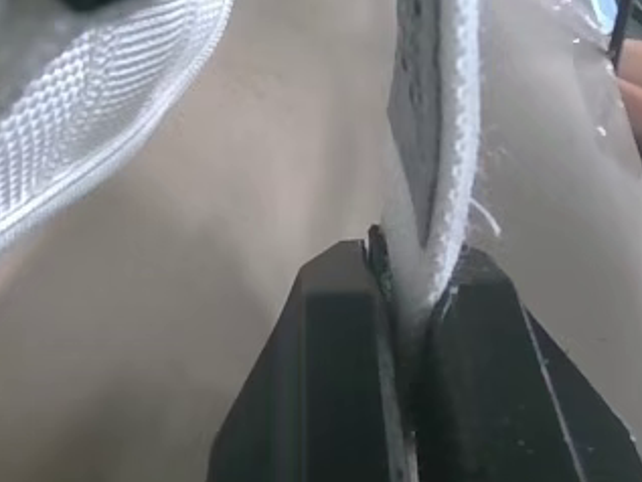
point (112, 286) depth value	10.3 centimetres.
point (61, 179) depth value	10.8 centimetres.
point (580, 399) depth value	6.6 centimetres.
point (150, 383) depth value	9.9 centimetres.
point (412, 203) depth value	7.3 centimetres.
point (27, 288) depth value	9.6 centimetres.
